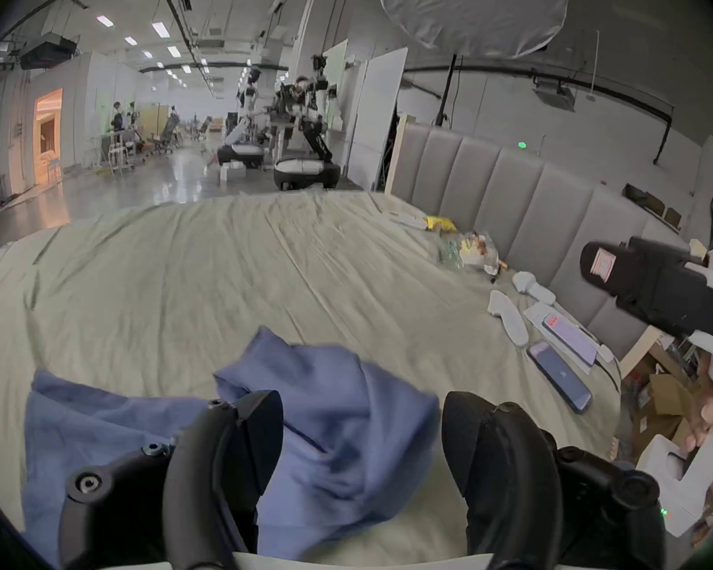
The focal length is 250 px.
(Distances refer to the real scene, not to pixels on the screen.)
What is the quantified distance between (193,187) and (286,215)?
2728 millimetres

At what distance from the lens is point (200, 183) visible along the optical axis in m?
2.675

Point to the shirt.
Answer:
(343, 437)

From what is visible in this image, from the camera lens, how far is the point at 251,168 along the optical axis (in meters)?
3.292

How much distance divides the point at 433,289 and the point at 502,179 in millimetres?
458

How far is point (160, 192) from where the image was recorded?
232.3cm

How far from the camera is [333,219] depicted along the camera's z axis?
744 mm

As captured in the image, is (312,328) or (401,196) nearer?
(312,328)

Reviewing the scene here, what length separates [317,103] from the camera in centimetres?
203.9

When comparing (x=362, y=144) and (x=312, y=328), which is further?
(x=362, y=144)

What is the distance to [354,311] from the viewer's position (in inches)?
16.39

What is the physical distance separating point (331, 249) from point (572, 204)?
647 mm

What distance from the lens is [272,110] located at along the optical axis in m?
2.976

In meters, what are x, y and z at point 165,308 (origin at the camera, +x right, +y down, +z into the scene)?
(-0.304, 0.039, 0.326)

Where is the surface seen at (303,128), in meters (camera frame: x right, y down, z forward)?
(-0.554, -1.615, 2.239)

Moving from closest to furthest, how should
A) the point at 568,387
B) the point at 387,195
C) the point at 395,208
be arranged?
the point at 568,387, the point at 395,208, the point at 387,195

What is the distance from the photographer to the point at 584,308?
1.612 feet

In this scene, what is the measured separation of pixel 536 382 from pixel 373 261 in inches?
16.35
